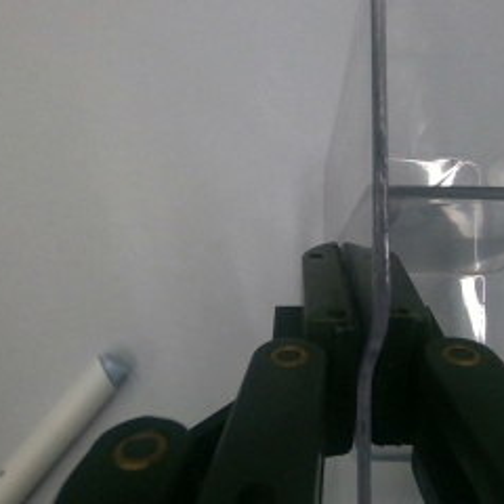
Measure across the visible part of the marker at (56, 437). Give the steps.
Physical size ≈ 1.2 cm
Edges: (41, 424), (68, 447)
Size in pixels = √((68 - 41)² + (447 - 424)²) = 35 px
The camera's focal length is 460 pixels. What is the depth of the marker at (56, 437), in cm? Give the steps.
Depth = focal length · physical size / size in pixels = 460 · 1.2 / 35 = 15.8 cm
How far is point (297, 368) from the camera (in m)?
0.070
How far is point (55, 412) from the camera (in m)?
0.152
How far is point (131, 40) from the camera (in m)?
0.187
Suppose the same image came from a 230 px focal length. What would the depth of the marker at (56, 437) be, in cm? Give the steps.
Depth = focal length · physical size / size in pixels = 230 · 1.2 / 35 = 7.9 cm
